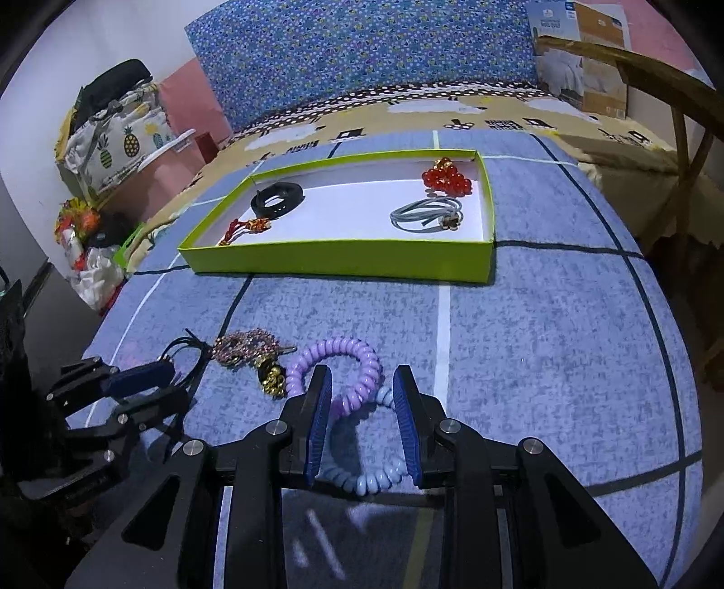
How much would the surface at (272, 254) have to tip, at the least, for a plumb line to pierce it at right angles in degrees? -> approx. 88°
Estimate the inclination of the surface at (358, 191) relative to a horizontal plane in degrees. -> approx. 1°
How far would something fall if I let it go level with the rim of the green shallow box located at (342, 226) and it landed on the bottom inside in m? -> approx. 0.03 meters
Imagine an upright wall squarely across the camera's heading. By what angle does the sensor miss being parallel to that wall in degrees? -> approx. 47°
